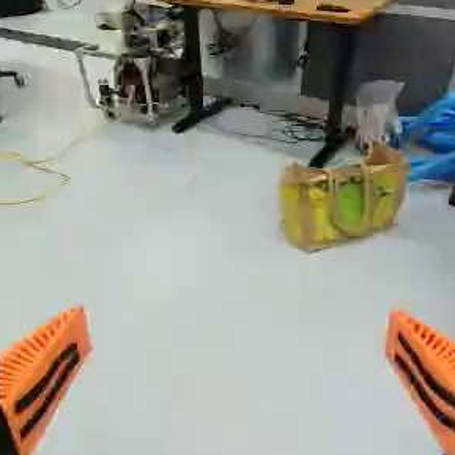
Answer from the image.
The actual length of the bag at (332, 207) is close to 1.6 feet.
The real width of the bag at (332, 207) is roughly 0.9 feet.
The bag at (332, 207) sits 4.7 feet from the camera.
